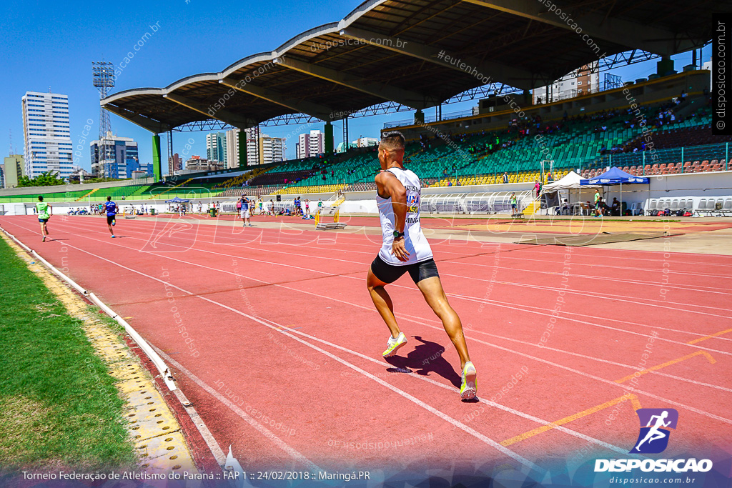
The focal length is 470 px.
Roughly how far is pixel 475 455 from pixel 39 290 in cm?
875

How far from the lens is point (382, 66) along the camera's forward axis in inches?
1820

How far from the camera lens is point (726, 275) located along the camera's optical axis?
28.9 ft

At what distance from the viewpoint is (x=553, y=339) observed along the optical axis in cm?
523

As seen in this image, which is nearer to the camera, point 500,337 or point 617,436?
point 617,436

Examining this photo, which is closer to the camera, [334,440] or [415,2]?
[334,440]

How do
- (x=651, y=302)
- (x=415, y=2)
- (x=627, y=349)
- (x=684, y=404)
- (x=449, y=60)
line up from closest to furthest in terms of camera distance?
(x=684, y=404)
(x=627, y=349)
(x=651, y=302)
(x=415, y=2)
(x=449, y=60)

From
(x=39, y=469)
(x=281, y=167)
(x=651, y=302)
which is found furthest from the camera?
(x=281, y=167)

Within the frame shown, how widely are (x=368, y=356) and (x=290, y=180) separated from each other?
59792mm

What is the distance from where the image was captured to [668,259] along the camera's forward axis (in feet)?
36.2

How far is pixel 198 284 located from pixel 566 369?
740cm

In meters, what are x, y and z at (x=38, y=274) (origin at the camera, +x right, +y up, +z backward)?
(-7.61, -0.70, -10.89)

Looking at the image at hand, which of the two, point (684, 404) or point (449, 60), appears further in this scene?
point (449, 60)

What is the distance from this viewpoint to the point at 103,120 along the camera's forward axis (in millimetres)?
77938

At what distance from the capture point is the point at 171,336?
18.9 ft

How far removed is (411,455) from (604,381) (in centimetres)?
208

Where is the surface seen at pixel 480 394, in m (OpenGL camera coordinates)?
(0.93, -1.23, -3.81)

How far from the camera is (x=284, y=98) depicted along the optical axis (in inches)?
2293

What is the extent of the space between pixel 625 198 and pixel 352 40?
2417cm

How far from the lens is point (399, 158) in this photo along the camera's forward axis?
13.8 feet

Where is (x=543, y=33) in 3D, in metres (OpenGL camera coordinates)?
(13.41, 15.92, -35.31)

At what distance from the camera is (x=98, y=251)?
53.9 ft

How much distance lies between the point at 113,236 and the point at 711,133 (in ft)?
108
